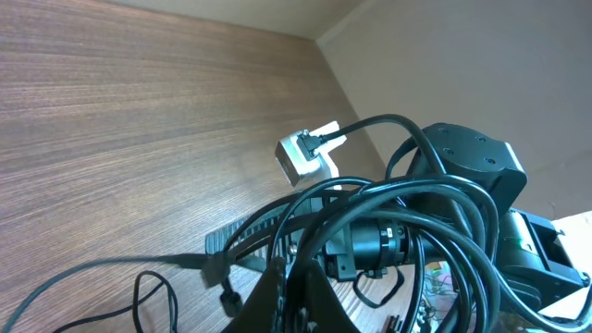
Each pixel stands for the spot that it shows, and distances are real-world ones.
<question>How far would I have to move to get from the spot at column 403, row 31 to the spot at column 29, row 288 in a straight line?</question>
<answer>36.8 inches</answer>
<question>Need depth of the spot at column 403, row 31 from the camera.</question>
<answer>33.3 inches</answer>
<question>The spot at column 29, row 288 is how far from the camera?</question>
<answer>10.2 inches</answer>
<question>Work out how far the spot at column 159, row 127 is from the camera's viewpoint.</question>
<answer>16.5 inches</answer>
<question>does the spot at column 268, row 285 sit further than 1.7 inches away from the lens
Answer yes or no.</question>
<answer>yes</answer>
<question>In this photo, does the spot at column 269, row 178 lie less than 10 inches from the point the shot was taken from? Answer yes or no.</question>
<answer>no</answer>
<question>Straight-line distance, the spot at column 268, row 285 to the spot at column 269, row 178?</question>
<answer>18.6 inches</answer>
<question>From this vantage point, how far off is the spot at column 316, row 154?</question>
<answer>10.2 inches</answer>
